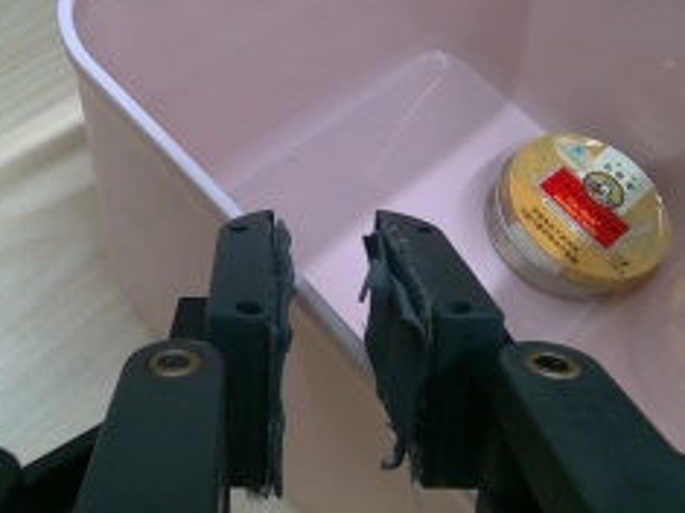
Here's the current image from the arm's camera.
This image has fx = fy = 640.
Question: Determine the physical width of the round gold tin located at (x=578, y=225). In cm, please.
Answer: 6.7 cm

